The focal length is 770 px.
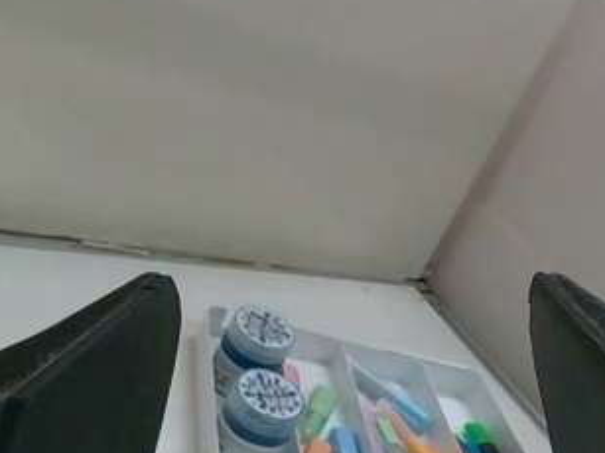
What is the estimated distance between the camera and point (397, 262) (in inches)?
45.97

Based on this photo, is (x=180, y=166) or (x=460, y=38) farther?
(x=460, y=38)

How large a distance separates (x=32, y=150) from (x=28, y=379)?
747mm

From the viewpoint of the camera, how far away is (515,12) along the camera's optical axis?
3.248 ft

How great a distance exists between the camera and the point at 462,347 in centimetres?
106.0

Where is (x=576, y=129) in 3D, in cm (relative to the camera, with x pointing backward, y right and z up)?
(-103.5, 38.0, 13.5)

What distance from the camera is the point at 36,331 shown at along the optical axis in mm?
709

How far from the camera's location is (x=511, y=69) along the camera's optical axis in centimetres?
104.9

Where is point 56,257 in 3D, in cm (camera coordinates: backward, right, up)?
(-81.8, -24.9, -3.1)

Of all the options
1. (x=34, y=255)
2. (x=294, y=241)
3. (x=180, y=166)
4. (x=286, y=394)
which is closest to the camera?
(x=286, y=394)

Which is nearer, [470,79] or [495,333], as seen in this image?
[470,79]

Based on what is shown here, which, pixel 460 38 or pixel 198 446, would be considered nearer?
pixel 198 446

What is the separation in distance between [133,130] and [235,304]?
22.9 cm

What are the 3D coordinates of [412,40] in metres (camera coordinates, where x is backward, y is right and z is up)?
(-0.937, 0.137, 0.230)

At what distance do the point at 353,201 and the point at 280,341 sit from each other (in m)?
0.358

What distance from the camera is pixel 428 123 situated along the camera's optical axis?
3.388 ft

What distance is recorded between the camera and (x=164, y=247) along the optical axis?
3.097ft

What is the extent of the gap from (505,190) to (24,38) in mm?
698

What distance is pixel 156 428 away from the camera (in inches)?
5.56

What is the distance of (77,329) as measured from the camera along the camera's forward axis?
11.3 centimetres

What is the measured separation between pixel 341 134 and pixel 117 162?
28.1cm

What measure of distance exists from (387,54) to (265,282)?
32.2cm

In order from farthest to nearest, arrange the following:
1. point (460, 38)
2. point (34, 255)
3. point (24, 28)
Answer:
point (460, 38)
point (34, 255)
point (24, 28)
